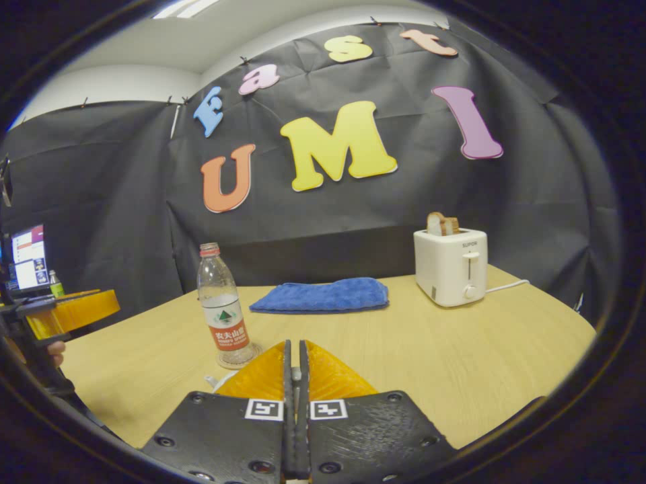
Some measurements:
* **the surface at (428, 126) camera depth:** 55.8 centimeters
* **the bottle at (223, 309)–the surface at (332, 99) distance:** 83.9 centimeters
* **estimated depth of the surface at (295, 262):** 83.8 centimeters
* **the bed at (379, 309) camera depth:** no bed in view
